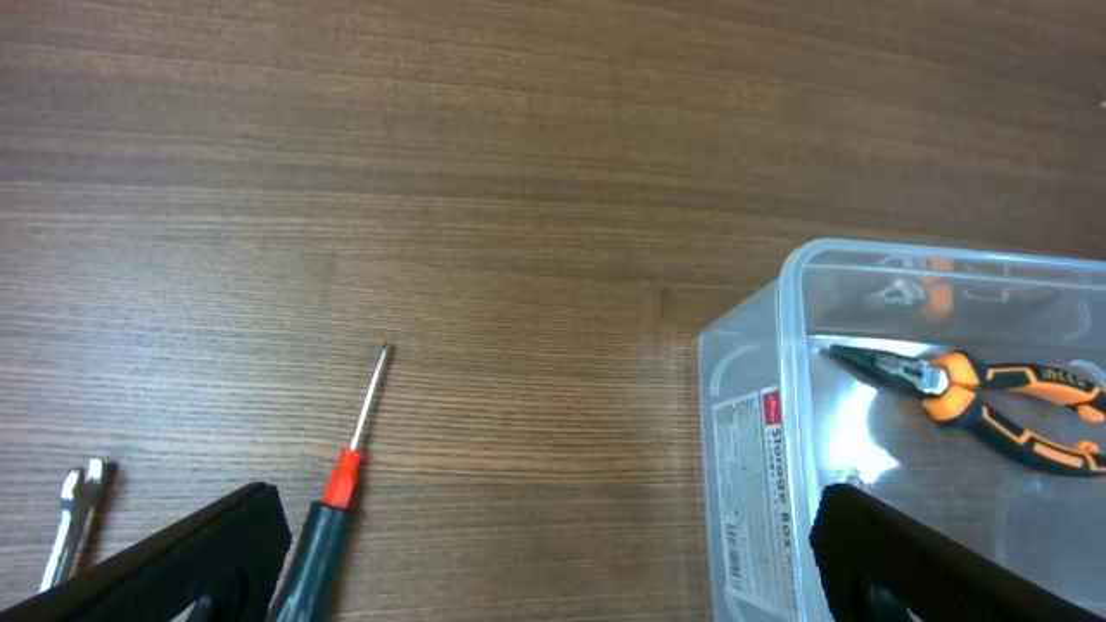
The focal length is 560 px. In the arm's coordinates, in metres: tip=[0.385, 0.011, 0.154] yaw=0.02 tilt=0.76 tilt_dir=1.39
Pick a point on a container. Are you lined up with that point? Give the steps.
Container: pixel (804, 431)
Where the gripper would land if it went straight down: (481, 487)
Gap right in the image ≈ 0.101 m
Gap up in the image ≈ 0.020 m
Image right, in the arm's axes = (cos(yaw), sin(yaw)) = (cos(0.02), sin(0.02)) = (1.000, 0.020)
Image up, in the arm's axes = (-sin(yaw), cos(yaw)) = (-0.020, 1.000)
Move = gap right × image right + gap up × image up = 0.101 × (1.000, 0.020) + 0.020 × (-0.020, 1.000) = (0.101, 0.022) m
Goal = tip + move = (0.385, 0.011) + (0.101, 0.022) = (0.486, 0.033) m
Length of the move = √(0.101² + 0.022²) = 0.103 m
Lined up (within 0.02 m)? 0.103 ≥ 0.02, so no
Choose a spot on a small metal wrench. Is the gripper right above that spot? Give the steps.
Small metal wrench: pixel (87, 484)
Where the gripper would land if it went straight down: (481, 487)
Gap right in the image ≈ -0.157 m
Gap up in the image ≈ 0.000 m
Image right, in the arm's axes = (cos(yaw), sin(yaw)) = (cos(0.02), sin(0.02)) = (1.000, 0.020)
Image up, in the arm's axes = (-sin(yaw), cos(yaw)) = (-0.020, 1.000)
Move = gap right × image right + gap up × image up = -0.157 × (1.000, 0.020) + 0.000 × (-0.020, 1.000) = (-0.157, -0.003) m
Goal = tip + move = (0.385, 0.011) + (-0.157, -0.003) = (0.228, 0.008) m
Length of the move = √((-0.157)² + (-0.003)²) = 0.157 m
Lined up (within 0.02 m)? 0.157 ≥ 0.02, so no
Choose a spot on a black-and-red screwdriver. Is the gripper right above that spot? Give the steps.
Black-and-red screwdriver: pixel (305, 596)
Where the gripper would land if it went straight down: (481, 487)
Gap right in the image ≈ -0.068 m
Gap up in the image ≈ -0.042 m
Image right, in the arm's axes = (cos(yaw), sin(yaw)) = (cos(0.02), sin(0.02)) = (1.000, 0.020)
Image up, in the arm's axes = (-sin(yaw), cos(yaw)) = (-0.020, 1.000)
Move = gap right × image right + gap up × image up = -0.068 × (1.000, 0.020) + (-0.042) × (-0.020, 1.000) = (-0.067, -0.043) m
Goal = tip + move = (0.385, 0.011) + (-0.067, -0.043) = (0.318, -0.032) m
Length of the move = √((-0.067)² + (-0.043)²) = 0.080 m
Lined up (within 0.02 m)? 0.080 ≥ 0.02, so no
